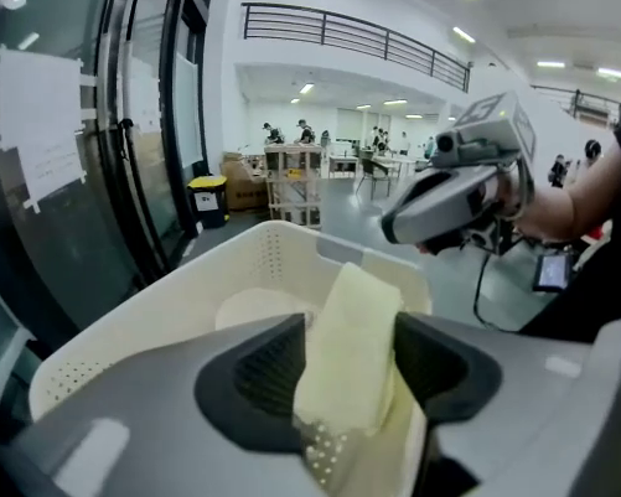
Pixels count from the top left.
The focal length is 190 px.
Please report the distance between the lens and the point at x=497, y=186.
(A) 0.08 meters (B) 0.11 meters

B

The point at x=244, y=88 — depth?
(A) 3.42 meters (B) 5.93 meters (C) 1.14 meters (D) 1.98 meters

A

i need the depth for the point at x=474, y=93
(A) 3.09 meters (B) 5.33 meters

A

